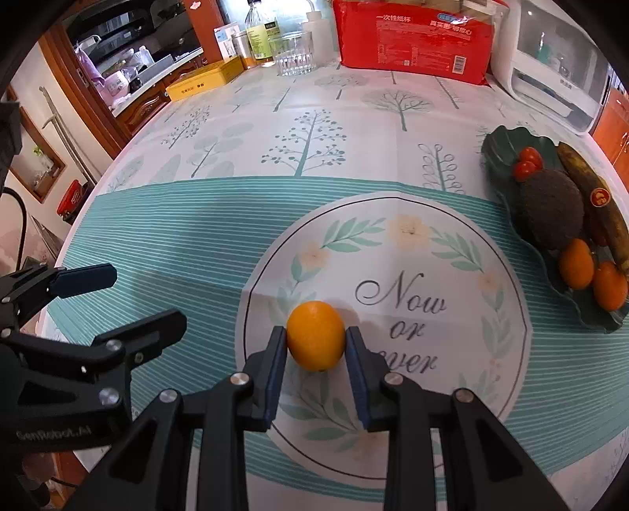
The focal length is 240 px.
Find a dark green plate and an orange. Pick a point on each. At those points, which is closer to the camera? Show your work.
Dark green plate: at (501, 147), depth ≈ 16.7 cm
Orange: at (315, 339), depth ≈ 11.1 cm
Depths: 11.1 < 16.7
Answer: orange
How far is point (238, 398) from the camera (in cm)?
7.0
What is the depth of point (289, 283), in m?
0.158
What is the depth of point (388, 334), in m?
0.134
